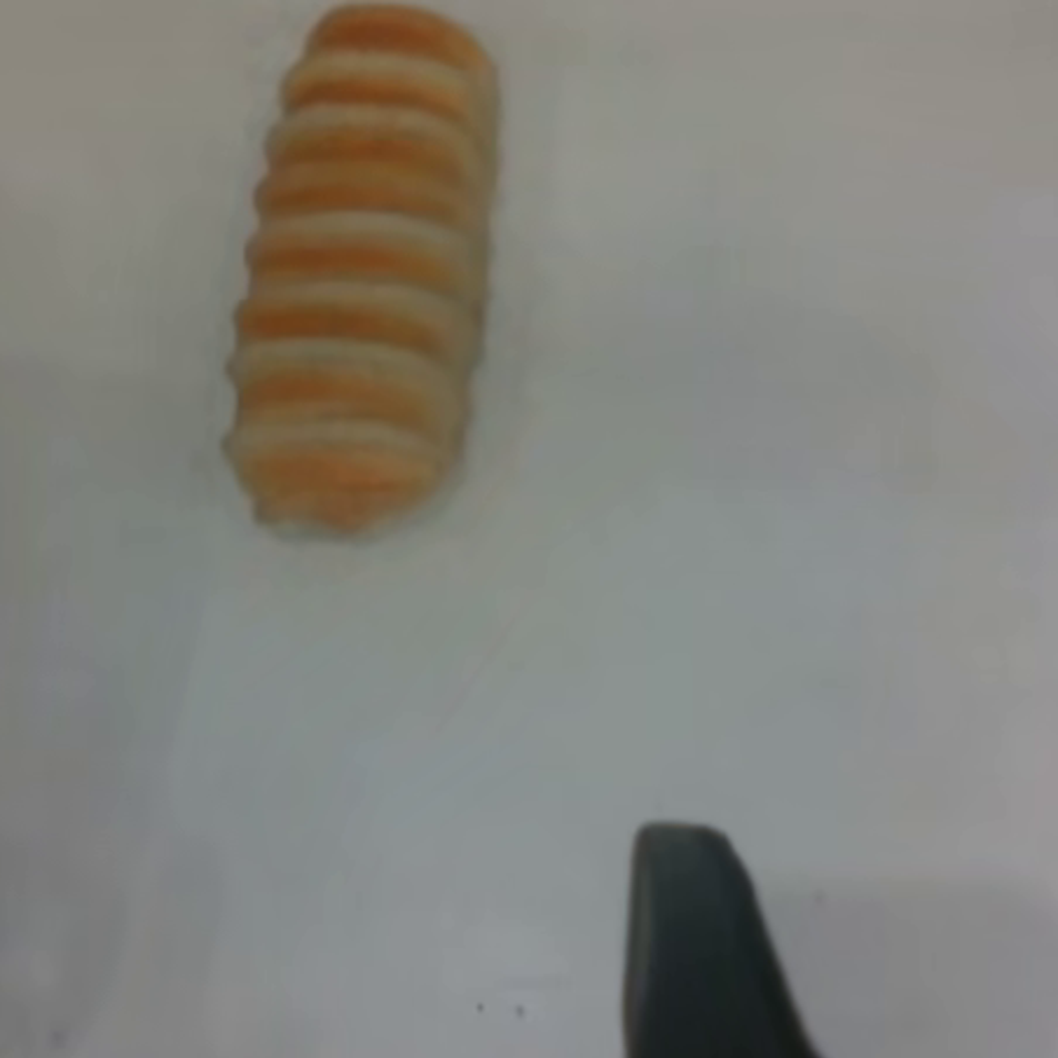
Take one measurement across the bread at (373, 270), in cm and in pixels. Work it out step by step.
Real span ≈ 6.6 cm
Edge pixels: (244, 252), (487, 287)
Apparent span = √((487 - 244)² + (287 - 252)²) = 246 px
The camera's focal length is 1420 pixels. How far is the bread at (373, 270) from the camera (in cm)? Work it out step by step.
Distance = focal length · real span / apparent span = 1420 · 6.6 / 246 = 38.1 cm
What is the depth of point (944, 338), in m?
0.383
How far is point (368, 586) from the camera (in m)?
0.383
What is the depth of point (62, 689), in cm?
38.6
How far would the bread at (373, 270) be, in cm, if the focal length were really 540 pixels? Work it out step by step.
Distance = focal length · real span / apparent span = 540 · 6.6 / 246 = 14.5 cm
